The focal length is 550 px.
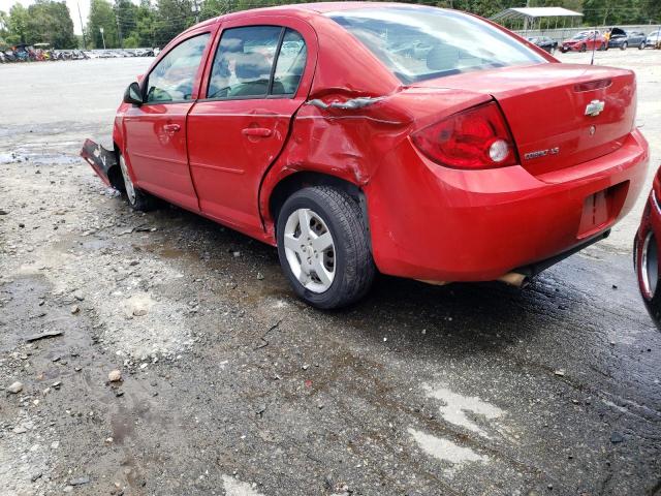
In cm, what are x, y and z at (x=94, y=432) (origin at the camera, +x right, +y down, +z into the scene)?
(-103, 81, 240)

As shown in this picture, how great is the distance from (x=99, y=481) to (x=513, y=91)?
7.67 feet

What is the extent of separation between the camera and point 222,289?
3676 mm

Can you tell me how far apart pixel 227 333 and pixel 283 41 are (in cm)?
173

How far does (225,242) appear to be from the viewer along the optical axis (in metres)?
4.54

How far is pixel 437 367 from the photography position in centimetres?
271

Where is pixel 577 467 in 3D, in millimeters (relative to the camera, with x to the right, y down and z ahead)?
(930, 825, 2062)

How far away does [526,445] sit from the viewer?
2.19m

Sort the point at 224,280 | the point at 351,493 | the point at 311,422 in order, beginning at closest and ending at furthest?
the point at 351,493, the point at 311,422, the point at 224,280

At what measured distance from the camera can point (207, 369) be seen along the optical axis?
281cm

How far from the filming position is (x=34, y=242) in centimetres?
477

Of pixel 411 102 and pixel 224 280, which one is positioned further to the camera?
pixel 224 280

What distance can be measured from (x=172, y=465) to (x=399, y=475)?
89 cm

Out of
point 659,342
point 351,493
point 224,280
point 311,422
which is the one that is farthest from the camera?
point 224,280

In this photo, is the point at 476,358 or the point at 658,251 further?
the point at 476,358

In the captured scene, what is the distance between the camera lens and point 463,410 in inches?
94.7

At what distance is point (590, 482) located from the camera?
2.00 meters

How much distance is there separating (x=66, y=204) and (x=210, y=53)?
9.80 ft

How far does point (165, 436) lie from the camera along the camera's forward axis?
2.35 meters

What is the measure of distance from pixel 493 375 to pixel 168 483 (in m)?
1.52

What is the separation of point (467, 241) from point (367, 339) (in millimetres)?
876

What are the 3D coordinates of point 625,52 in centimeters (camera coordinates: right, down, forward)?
(1844, -1224, 3431)

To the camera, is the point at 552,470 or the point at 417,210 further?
the point at 417,210
